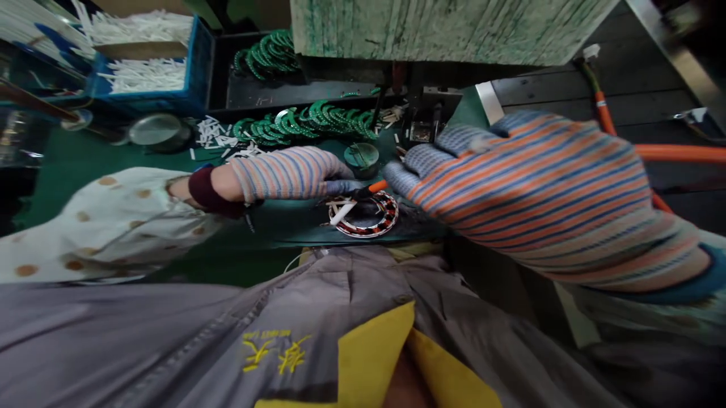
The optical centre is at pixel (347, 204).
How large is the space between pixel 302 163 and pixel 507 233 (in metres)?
0.161

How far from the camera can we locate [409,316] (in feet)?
0.539

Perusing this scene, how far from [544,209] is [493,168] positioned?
31 millimetres

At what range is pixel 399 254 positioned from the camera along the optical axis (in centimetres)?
44.3

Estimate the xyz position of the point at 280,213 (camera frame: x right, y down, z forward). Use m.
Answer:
(-0.137, 0.024, 0.366)

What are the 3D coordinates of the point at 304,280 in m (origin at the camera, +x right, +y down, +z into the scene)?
(-0.055, 0.130, 0.231)

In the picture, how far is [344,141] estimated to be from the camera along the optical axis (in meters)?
0.413

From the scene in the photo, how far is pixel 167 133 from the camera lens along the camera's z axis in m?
0.372

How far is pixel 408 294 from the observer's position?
0.715 feet

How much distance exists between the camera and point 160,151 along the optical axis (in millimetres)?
394

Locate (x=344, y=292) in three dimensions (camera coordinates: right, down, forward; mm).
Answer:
(-3, 139, 214)

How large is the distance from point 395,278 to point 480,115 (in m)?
0.469

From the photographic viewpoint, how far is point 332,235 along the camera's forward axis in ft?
1.170

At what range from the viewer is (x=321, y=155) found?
0.597 ft

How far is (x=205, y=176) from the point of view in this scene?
0.468ft
